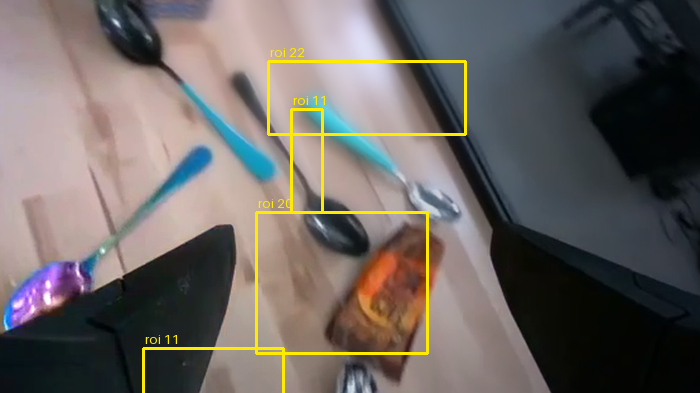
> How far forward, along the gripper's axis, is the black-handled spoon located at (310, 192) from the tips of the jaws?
around 24.9 centimeters
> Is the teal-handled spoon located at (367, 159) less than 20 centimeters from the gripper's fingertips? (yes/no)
no
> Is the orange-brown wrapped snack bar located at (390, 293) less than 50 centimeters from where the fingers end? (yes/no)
yes
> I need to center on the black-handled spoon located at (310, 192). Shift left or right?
left
